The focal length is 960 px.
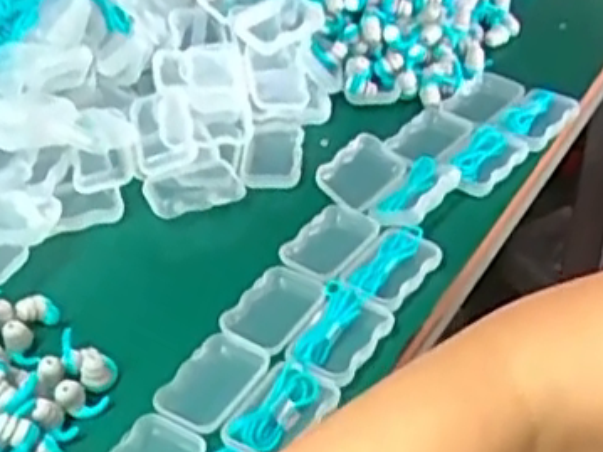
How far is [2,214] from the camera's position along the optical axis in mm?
556

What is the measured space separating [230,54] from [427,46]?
132 millimetres

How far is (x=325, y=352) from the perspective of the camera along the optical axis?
47.3cm

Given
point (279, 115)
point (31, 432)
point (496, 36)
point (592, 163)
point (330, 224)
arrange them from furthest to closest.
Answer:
point (592, 163) > point (496, 36) > point (279, 115) > point (330, 224) > point (31, 432)

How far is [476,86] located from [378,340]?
0.773ft

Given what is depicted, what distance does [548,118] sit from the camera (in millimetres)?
613

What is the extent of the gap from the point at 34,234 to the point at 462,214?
9.71 inches

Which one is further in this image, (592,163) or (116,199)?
(592,163)

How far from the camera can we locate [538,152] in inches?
23.17

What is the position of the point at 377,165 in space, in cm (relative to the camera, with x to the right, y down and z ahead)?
(4.6, -3.6, 58.3)

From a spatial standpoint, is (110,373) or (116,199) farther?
(116,199)

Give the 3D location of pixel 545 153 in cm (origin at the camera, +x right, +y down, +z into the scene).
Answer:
(14.8, -4.4, 58.8)

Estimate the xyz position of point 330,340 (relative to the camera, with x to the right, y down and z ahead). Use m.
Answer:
(0.014, 0.057, 0.476)

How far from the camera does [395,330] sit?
48.6 centimetres

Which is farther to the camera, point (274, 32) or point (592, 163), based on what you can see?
point (592, 163)

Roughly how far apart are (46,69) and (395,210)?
22.2 centimetres

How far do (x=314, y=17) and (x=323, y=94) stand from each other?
0.199 ft

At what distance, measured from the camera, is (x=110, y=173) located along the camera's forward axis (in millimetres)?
580

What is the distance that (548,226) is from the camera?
4.435 feet

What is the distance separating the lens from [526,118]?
600 mm

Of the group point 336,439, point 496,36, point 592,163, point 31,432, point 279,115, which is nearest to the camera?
point 336,439

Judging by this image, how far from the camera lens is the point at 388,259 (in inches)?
20.24

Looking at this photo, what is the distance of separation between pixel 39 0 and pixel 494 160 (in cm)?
29.5
